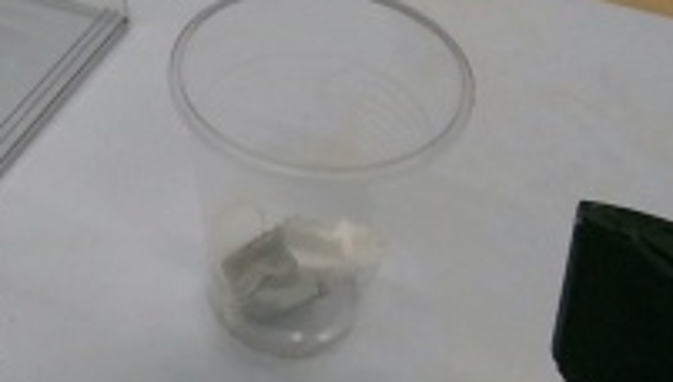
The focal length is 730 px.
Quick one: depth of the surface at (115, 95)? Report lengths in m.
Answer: 0.30
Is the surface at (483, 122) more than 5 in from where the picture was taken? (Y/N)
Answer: Y
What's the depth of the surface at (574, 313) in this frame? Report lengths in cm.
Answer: 9
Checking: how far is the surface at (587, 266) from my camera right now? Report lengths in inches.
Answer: 4
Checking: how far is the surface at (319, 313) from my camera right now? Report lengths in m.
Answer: 0.21
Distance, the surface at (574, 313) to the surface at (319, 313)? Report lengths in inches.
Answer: 5
